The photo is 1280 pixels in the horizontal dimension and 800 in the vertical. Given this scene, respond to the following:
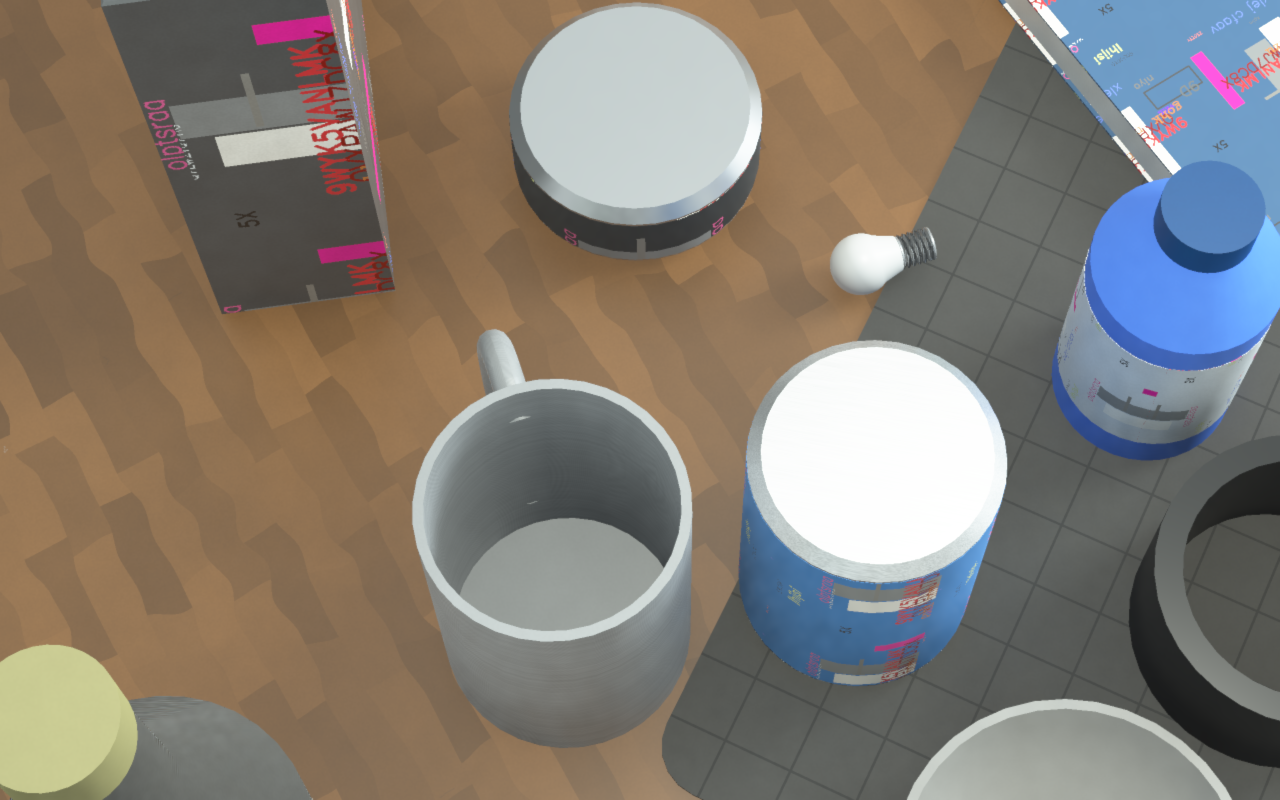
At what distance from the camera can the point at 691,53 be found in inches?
33.91

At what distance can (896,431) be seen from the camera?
0.725 m

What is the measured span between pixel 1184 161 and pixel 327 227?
0.943 feet

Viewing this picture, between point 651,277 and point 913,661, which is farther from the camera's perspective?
point 651,277

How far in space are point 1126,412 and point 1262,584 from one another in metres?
0.074

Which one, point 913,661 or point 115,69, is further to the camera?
point 115,69

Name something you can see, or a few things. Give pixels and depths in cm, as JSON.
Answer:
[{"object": "bottle", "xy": [1168, 312], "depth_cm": 75.3}, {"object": "can", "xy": [867, 510], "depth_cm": 71.6}]

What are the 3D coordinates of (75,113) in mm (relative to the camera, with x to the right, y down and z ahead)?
(-198, -100, 896)

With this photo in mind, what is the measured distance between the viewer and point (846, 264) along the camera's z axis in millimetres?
847

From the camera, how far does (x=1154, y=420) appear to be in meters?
0.807

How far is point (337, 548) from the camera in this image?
831 millimetres

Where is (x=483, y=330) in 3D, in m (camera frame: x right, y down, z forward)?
(-0.053, -0.023, 0.861)

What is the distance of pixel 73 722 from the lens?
1.637ft

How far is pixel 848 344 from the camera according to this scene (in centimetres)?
73.9

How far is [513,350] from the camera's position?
75.7cm

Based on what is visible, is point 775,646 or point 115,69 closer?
point 775,646

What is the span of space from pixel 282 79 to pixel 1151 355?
27.0cm

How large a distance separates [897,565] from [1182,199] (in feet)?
0.448
